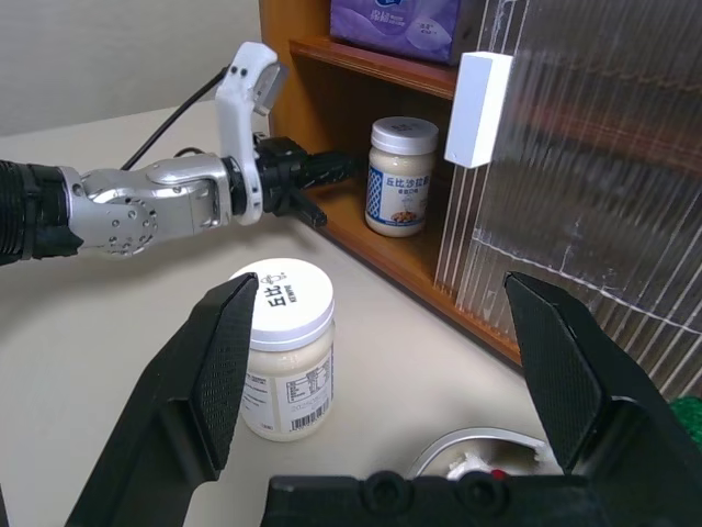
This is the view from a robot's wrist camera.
Operator: Pixel (504, 331) — depth? Give it in cm.
Robot: 29.3 cm.
Operator: Determine whether pixel (545, 157) is positioned farther from the camera than pixel (347, 200). (Y/N)
Robot: N.
Operator: What's the camera depth reading for pixel (296, 482)? Give it in cm.
Robot: 6.1 cm.
Operator: Which of pixel (237, 164) and pixel (231, 383) is at the greater distance from the camera?
Robot: Pixel (237, 164).
Operator: How far into the scene is pixel (654, 366), counting from the camera? Give it in cm.
Robot: 22.2 cm.
